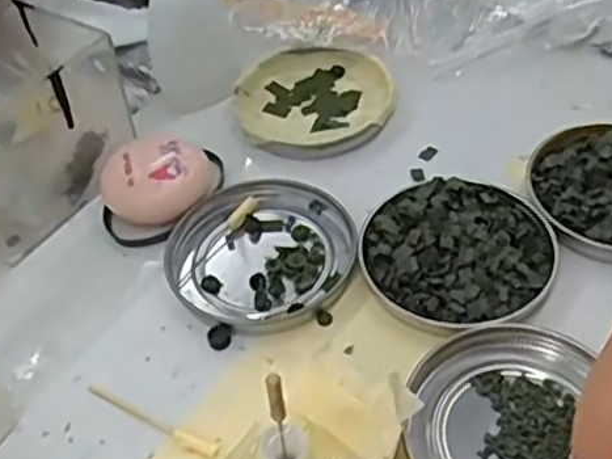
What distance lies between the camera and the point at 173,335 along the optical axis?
32.7 cm

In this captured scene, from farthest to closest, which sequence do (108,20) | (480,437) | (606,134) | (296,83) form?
1. (108,20)
2. (296,83)
3. (606,134)
4. (480,437)

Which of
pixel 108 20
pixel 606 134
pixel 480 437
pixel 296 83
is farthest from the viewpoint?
pixel 108 20

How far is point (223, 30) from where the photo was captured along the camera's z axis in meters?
0.405

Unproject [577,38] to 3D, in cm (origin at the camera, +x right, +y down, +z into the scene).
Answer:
(14.5, -10.2, 42.8)

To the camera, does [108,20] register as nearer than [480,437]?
No

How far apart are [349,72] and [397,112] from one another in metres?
0.046

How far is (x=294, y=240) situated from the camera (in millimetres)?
356

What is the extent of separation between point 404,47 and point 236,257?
15.3cm

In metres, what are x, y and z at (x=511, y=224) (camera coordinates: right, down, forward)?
(0.086, -0.002, 0.337)

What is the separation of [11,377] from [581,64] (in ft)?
1.032

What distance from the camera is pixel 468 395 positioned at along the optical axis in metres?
0.299

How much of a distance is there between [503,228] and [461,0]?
16.3 centimetres

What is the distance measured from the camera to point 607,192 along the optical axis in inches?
13.69

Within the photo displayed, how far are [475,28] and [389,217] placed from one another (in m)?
0.144

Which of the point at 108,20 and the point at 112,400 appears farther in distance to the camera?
the point at 108,20

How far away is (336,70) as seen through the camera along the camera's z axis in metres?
0.433

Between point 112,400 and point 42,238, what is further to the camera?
point 42,238

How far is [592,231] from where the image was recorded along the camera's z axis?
33.5 centimetres

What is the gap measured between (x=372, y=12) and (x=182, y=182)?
162 mm

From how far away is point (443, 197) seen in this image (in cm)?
34.4

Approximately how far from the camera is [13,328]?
338 mm

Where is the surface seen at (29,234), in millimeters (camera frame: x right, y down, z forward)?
(-125, 2, 370)
